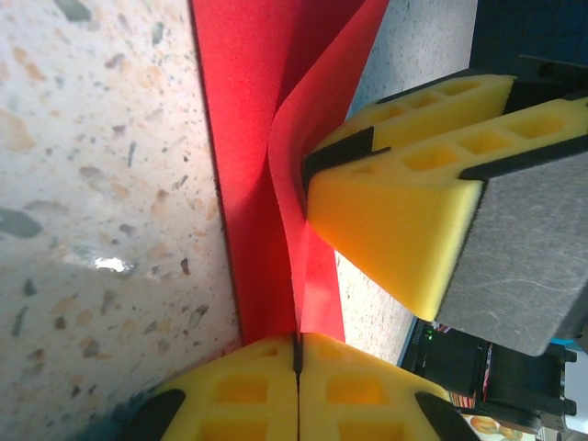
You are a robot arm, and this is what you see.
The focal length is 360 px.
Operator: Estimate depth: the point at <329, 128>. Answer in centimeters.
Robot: I'd say 10.9 cm.
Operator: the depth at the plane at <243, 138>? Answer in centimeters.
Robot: I'd estimate 7.3 cm.
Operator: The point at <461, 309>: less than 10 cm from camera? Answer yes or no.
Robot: Yes.
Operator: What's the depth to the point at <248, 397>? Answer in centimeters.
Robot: Looks like 7.0 cm.
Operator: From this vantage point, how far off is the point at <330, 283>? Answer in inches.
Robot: Its depth is about 5.0 in.
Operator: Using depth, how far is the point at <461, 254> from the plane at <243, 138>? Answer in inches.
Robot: Close to 2.0 in.
